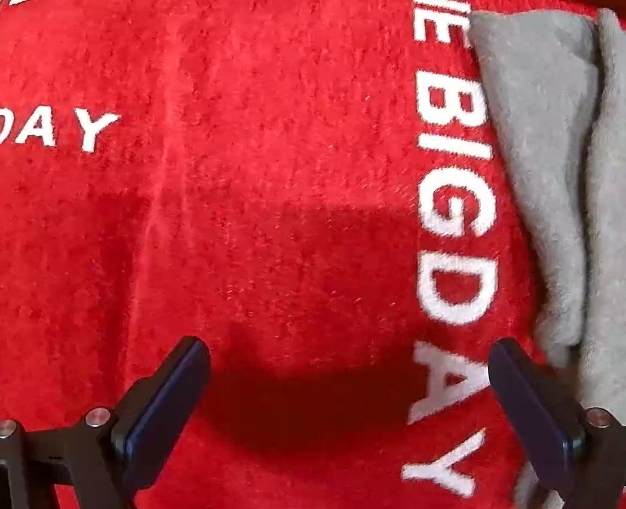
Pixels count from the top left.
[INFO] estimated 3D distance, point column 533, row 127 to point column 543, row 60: 2 inches
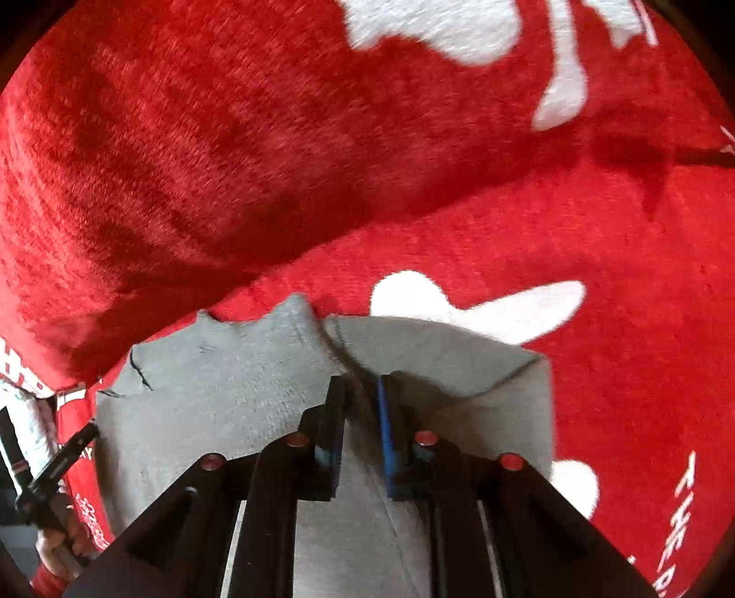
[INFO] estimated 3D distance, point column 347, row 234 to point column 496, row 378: 4 inches
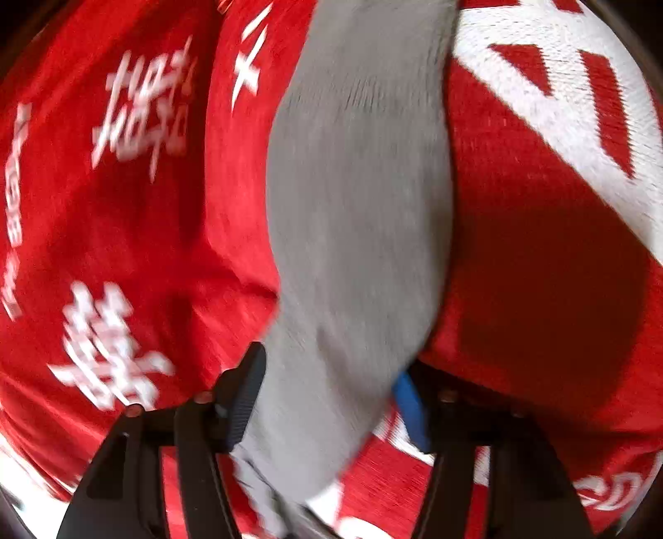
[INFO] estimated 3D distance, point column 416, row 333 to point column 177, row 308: 13 inches
